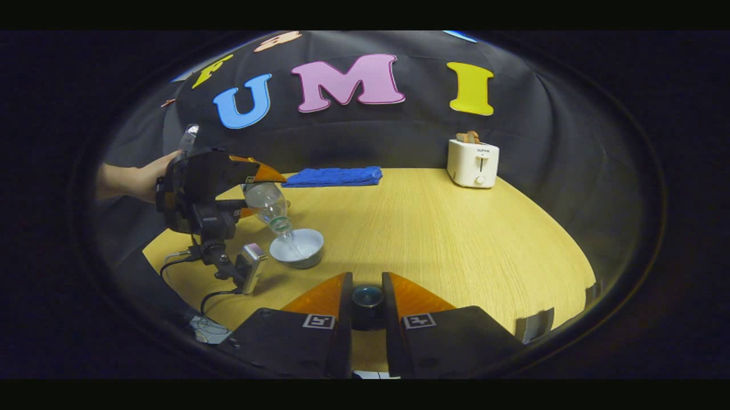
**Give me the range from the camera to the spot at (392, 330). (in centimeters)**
6.8

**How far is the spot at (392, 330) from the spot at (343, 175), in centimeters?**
58.7

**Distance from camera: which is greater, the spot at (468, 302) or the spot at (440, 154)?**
spot at (440, 154)

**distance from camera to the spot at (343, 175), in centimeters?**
61.2

